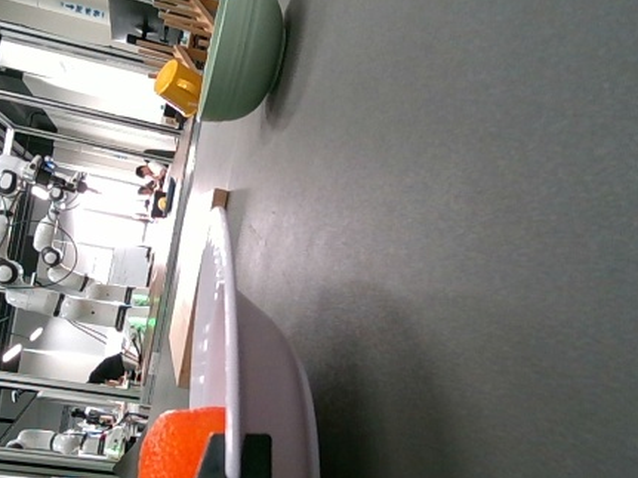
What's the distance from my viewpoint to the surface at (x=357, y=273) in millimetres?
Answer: 226 millimeters or so.
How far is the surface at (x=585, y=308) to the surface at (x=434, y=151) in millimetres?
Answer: Around 85 millimeters.
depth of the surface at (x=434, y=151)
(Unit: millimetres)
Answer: 186 millimeters or so.
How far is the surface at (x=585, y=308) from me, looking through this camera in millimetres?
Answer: 112 millimeters from the camera.
